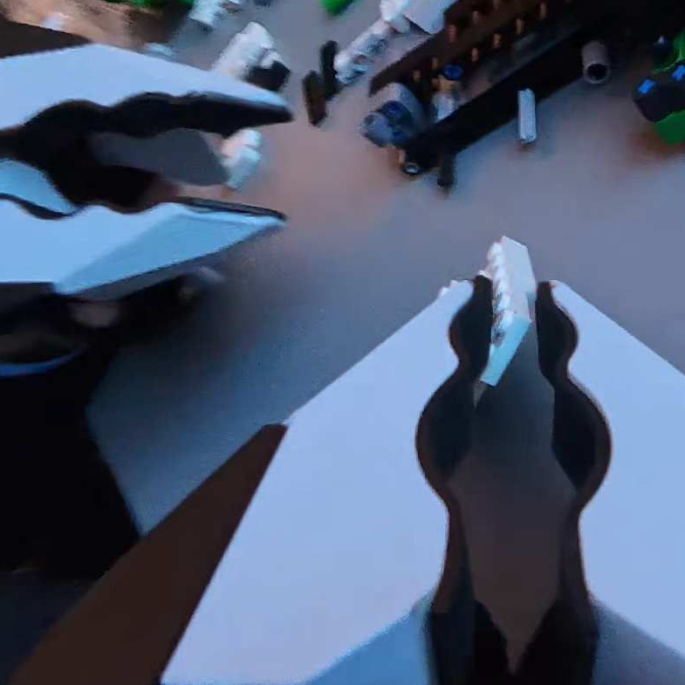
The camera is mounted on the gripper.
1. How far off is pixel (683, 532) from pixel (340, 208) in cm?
around 21.8 cm
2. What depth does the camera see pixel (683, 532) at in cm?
around 7.1 cm
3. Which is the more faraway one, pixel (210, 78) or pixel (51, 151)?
pixel (51, 151)
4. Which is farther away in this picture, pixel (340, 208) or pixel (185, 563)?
pixel (340, 208)
